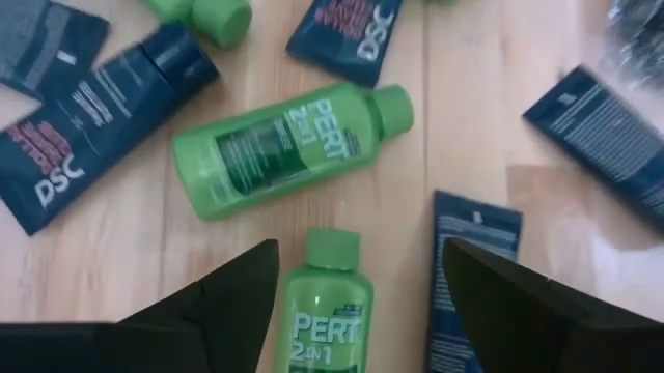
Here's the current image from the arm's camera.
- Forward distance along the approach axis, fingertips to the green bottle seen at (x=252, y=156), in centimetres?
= 3.0
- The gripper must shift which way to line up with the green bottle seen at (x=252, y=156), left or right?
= left
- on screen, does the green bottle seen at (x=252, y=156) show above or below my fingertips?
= above
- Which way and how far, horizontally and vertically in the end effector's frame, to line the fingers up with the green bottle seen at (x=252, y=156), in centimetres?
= left 4.2, then up 2.3
